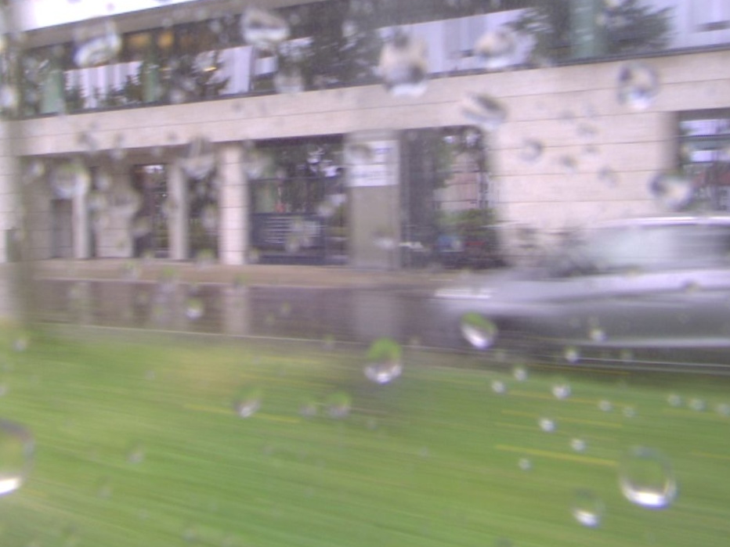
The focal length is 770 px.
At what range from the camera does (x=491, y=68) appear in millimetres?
18314

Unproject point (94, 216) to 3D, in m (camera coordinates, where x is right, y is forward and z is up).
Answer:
(-10.26, 28.58, 2.08)

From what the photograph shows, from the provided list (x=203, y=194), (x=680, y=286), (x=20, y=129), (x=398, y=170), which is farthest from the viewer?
(x=203, y=194)

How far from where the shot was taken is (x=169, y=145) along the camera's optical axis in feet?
75.5

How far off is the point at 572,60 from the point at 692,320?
12454 millimetres

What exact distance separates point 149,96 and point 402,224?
20507 mm

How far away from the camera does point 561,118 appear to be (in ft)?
57.8

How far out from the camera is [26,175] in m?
6.94

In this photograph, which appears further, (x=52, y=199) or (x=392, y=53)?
(x=52, y=199)

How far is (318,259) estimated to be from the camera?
21118 millimetres

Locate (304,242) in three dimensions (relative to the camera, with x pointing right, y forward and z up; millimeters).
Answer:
(-1702, 21262, 852)

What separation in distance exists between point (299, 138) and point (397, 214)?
17.1 metres

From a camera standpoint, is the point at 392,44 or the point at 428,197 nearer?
the point at 392,44

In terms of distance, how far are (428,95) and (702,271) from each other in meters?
13.2

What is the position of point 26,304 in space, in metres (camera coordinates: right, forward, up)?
(-3.09, 6.89, -0.27)

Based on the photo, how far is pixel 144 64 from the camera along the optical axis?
2671cm

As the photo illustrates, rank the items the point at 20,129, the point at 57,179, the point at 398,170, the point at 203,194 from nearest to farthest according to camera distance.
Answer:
the point at 398,170
the point at 20,129
the point at 57,179
the point at 203,194

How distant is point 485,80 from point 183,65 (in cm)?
993

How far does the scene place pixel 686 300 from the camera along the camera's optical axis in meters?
6.35

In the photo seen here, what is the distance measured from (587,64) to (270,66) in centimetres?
895

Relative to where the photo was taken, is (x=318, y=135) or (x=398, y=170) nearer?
(x=398, y=170)

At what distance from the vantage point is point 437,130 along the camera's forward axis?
63.4 ft

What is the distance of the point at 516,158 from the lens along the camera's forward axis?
59.4ft
